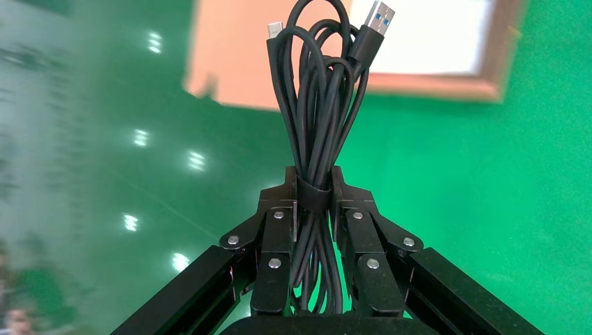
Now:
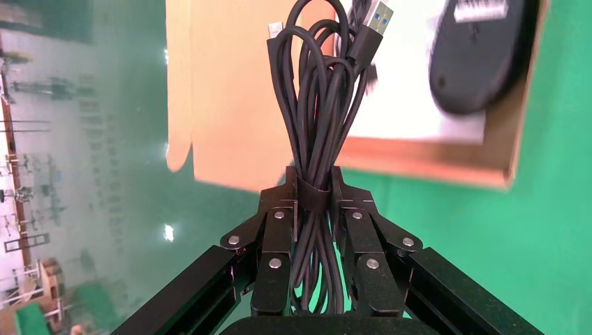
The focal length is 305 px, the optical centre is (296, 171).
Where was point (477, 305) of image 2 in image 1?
on the gripper
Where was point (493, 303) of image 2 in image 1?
on the gripper
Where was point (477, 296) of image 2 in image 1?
on the gripper
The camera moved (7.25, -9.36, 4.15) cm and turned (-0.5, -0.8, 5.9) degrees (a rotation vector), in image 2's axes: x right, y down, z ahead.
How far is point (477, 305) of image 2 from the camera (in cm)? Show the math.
Same point in image 1: it moves with the camera, so can't triangulate
Depth by eye ≈ 8.1 cm
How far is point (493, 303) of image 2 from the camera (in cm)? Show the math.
Same point in image 1: it moves with the camera, so can't triangulate
Depth by eye ≈ 8.2 cm
